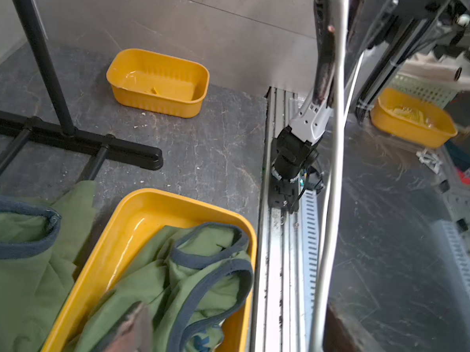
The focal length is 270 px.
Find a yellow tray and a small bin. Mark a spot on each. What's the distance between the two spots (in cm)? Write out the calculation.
Yellow tray: at (157, 82), depth ≈ 75.7 cm
Small bin: at (388, 120), depth ≈ 80.1 cm
Difference across the image ≈ 69.3 cm
Depth difference = 80.1 − 75.7 = 4.4 cm
Distance = √(difference across the image² + depth difference²) = √(69.3² + 4.4²) = 69.4 cm
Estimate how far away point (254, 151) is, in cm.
68.6
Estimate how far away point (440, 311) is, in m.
0.534
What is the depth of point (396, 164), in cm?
76.0
